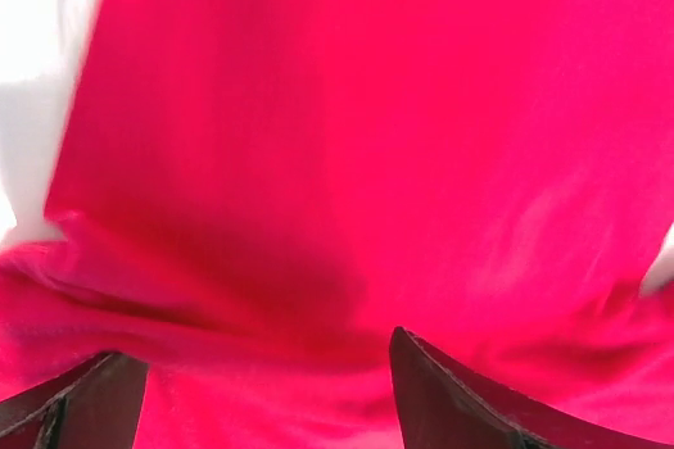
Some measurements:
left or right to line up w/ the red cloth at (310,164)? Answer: Right
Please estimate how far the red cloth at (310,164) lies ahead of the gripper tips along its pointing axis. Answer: 3 cm
